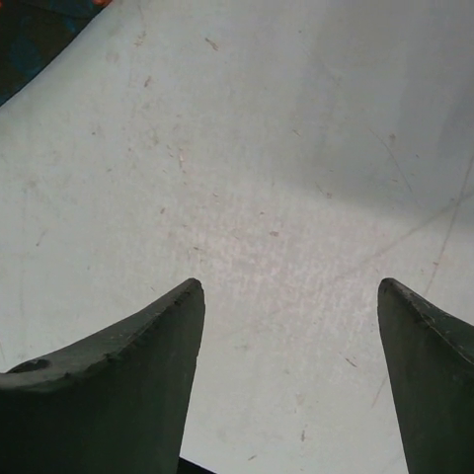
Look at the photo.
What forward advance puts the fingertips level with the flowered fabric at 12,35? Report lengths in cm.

12.2cm

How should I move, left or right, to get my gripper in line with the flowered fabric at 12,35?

left

